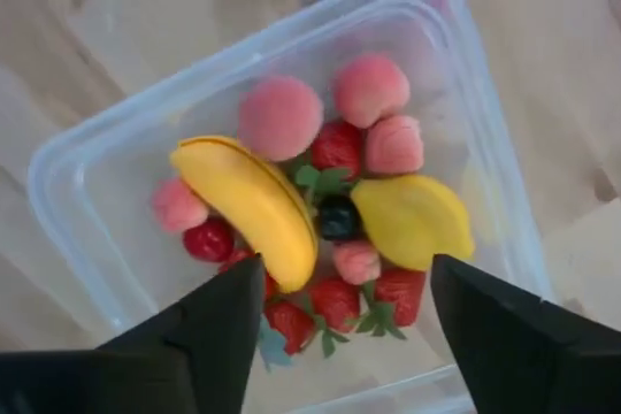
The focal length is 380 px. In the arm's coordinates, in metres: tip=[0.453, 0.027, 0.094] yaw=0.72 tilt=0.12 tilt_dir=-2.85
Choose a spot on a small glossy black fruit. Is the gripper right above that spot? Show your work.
Small glossy black fruit: pixel (338, 220)
Going straight down, the gripper lands at: (362, 203)
Error right in the picture ≈ -0.011 m
Error up in the picture ≈ -0.011 m
Picture right, in the arm's axes = (cos(yaw), sin(yaw)) = (cos(0.72), sin(0.72)) = (0.752, 0.659)
Picture up, in the arm's axes = (-sin(yaw), cos(yaw)) = (-0.659, 0.752)
Move = error right × picture right + error up × picture up = -0.011 × (0.752, 0.659) + (-0.011) × (-0.659, 0.752) = (-0.001, -0.016) m
New position = tip + move = (0.453, 0.027) + (-0.001, -0.016) = (0.452, 0.011) m
Length of the move = √((-0.001)² + (-0.016)²) = 0.016 m
Lined up (within 0.02 m)? 0.016 < 0.02, so yes
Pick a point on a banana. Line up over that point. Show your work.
Banana: pixel (238, 183)
Going straight down, the gripper lands at: (362, 203)
Error right in the picture ≈ -0.055 m
Error up in the picture ≈ 0.011 m
Picture right, in the arm's axes = (cos(yaw), sin(yaw)) = (cos(0.72), sin(0.72)) = (0.752, 0.659)
Picture up, in the arm's axes = (-sin(yaw), cos(yaw)) = (-0.659, 0.752)
Move = error right × picture right + error up × picture up = -0.055 × (0.752, 0.659) + 0.011 × (-0.659, 0.752) = (-0.049, -0.028) m
New position = tip + move = (0.453, 0.027) + (-0.049, -0.028) = (0.404, -0.001) m
Length of the move = √((-0.049)² + (-0.028)²) = 0.056 m
Already lined up (within 0.02 m)? 0.056 ≥ 0.02, so no
